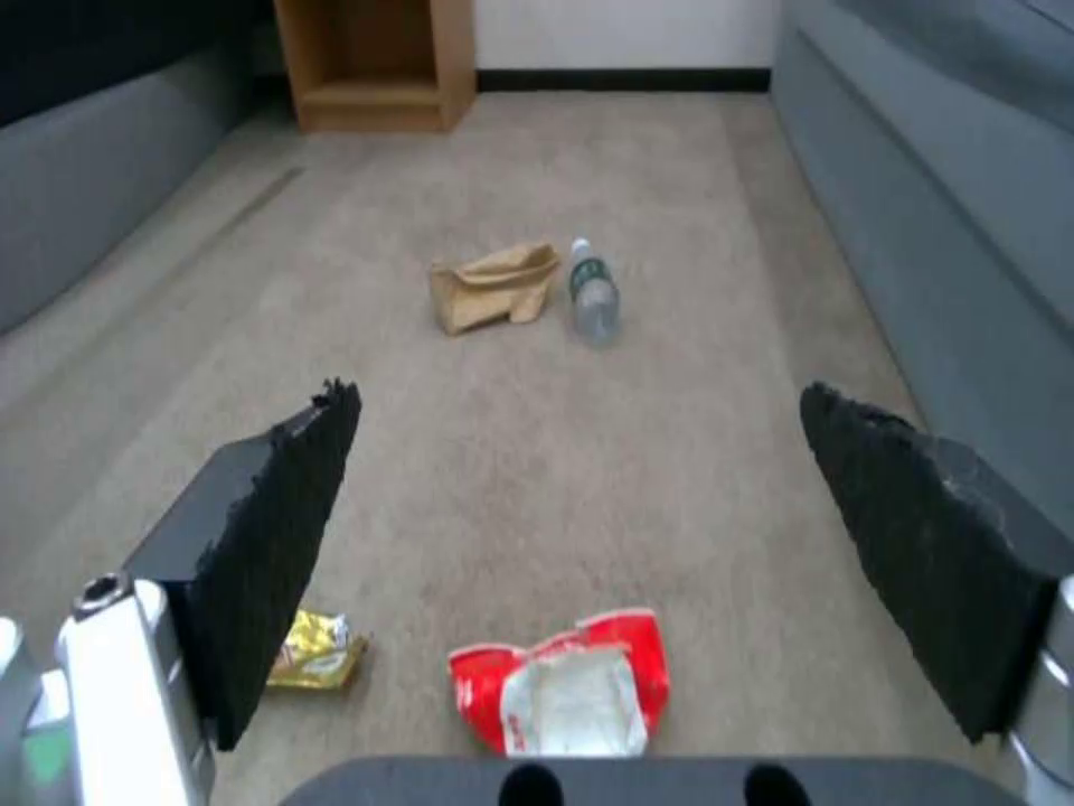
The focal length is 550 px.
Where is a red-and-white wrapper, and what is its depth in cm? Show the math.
Pixel: (583, 692)
Endpoints: (465, 718), (667, 674)
Size in pixels = sqrt((667 - 465)^2 + (718 - 674)^2) = 207 px
Real size ≈ 14.5 cm
Distance from the camera = focal length * real size / size in pixels = 550 * 14.5 / 207 = 38.5 cm
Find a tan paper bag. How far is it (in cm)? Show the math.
Pixel: (505, 283)
Endpoints: (434, 305), (552, 276)
Size in pixels = sqrt((552 - 434)^2 + (305 - 276)^2) = 122 px
Real size ≈ 17.0 cm
Distance from the camera = focal length * real size / size in pixels = 550 * 17.0 / 122 = 76.6 cm
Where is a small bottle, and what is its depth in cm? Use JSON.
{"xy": [594, 294], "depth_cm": 70.5}
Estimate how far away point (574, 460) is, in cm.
59.1
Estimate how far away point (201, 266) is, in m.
0.93
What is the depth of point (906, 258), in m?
0.62
